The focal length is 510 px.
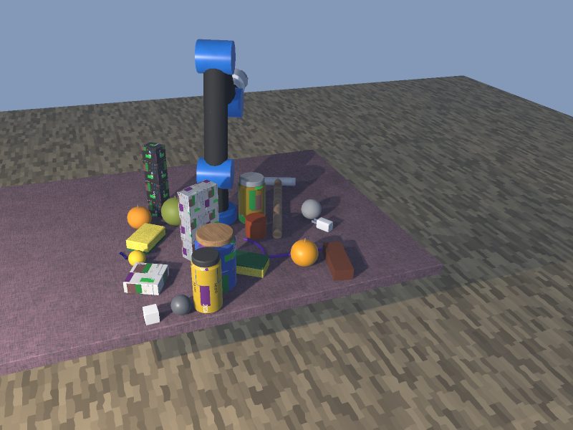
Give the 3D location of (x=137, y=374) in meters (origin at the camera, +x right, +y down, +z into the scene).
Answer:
(-0.622, 0.664, 2.131)

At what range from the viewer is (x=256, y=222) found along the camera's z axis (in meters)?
1.32

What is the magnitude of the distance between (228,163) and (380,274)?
0.48 meters

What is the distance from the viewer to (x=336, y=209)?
149.7cm

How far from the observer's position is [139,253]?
120.1 cm

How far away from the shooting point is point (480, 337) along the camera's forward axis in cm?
239.2

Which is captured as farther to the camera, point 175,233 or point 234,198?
point 234,198

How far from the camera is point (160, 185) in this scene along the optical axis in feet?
4.52

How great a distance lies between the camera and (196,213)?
119.1 centimetres

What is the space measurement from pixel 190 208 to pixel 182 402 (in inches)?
45.09

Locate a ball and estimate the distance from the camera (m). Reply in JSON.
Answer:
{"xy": [181, 304], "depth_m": 1.047}

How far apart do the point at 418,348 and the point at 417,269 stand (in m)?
1.20

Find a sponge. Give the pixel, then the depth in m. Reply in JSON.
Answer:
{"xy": [146, 238], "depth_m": 1.272}

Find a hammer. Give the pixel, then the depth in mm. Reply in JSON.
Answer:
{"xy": [278, 201], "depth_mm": 1475}

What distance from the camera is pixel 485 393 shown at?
2.10 meters

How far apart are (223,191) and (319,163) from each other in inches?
20.70

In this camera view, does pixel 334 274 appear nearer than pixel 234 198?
Yes

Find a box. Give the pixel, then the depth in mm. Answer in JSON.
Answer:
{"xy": [155, 176], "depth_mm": 1362}

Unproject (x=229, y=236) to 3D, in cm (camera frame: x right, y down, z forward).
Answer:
(-12.1, 4.5, 108.6)

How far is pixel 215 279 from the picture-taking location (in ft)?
3.41

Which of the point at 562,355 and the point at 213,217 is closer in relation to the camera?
the point at 213,217
